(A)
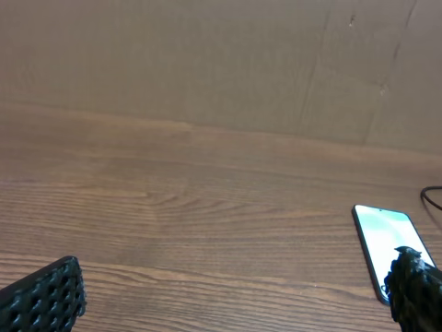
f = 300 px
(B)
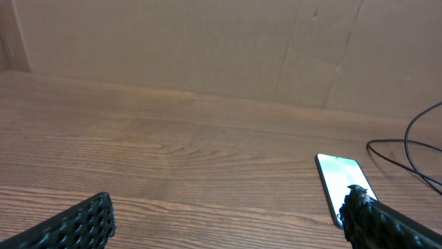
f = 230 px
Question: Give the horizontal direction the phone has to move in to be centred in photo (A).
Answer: Left.

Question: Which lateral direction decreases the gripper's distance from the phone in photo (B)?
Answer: Right.

